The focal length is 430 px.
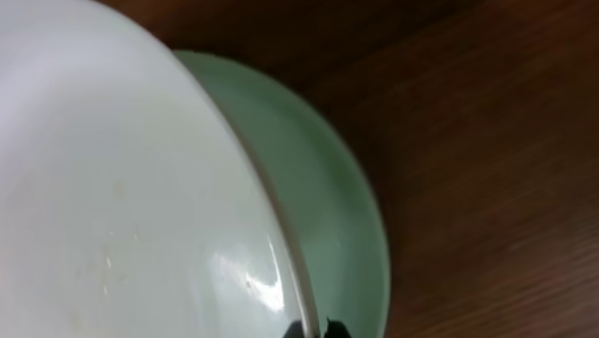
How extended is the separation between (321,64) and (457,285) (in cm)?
11.2

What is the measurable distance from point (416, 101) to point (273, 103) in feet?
0.199

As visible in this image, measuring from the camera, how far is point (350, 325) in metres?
0.187

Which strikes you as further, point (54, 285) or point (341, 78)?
point (341, 78)

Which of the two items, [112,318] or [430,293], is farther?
[430,293]

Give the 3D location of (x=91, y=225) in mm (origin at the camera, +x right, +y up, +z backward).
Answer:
(-69, -19, -145)

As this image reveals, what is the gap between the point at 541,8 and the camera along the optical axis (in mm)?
166

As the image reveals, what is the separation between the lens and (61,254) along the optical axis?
5.91 inches

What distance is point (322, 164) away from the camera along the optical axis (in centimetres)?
18.6

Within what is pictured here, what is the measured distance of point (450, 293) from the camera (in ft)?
0.596

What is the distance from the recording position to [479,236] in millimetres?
178

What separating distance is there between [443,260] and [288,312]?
92 mm

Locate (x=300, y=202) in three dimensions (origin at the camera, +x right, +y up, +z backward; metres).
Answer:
(0.001, -0.015, -0.189)

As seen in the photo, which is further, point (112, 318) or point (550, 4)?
point (550, 4)

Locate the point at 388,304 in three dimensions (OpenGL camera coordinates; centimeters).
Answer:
(3.9, -6.0, -18.5)

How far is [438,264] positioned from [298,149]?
0.079 metres

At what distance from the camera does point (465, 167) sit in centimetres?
17.6

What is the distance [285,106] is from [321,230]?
5.6 cm

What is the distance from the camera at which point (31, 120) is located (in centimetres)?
14.7

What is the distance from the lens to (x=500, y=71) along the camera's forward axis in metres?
0.171

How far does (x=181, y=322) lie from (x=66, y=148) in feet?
0.225
